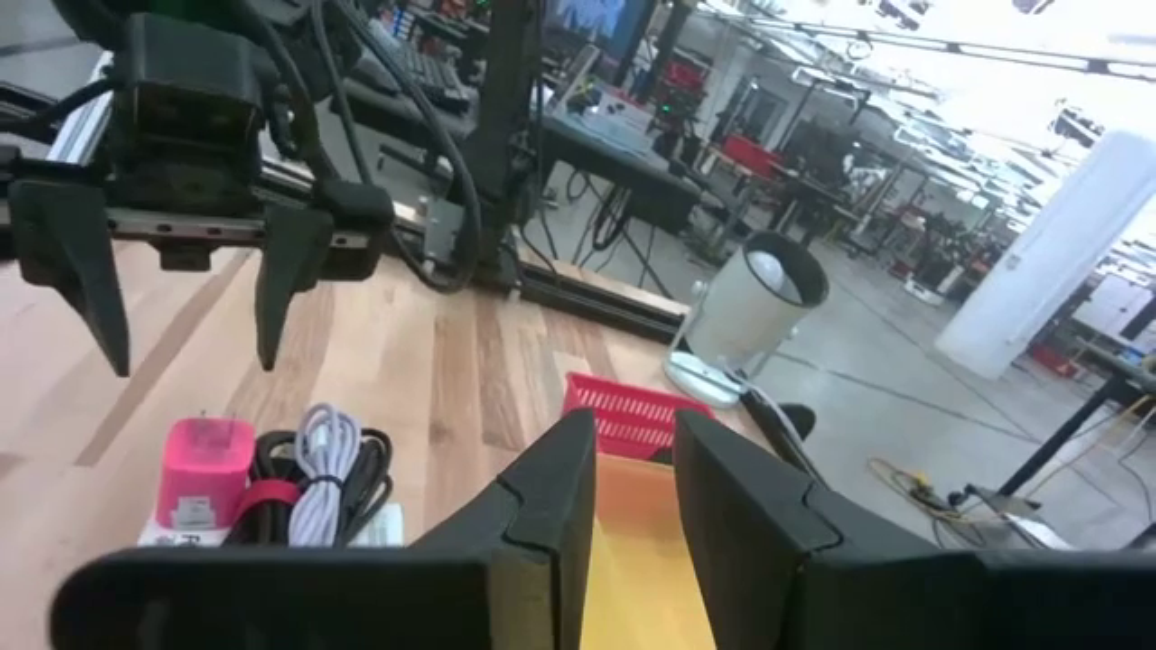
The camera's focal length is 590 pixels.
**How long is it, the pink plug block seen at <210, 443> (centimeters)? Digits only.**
4.9

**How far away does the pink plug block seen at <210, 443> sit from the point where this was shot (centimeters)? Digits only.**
26.3

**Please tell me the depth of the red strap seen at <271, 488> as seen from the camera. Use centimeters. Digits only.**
27.2

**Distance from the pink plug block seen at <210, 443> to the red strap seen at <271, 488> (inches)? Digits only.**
1.3

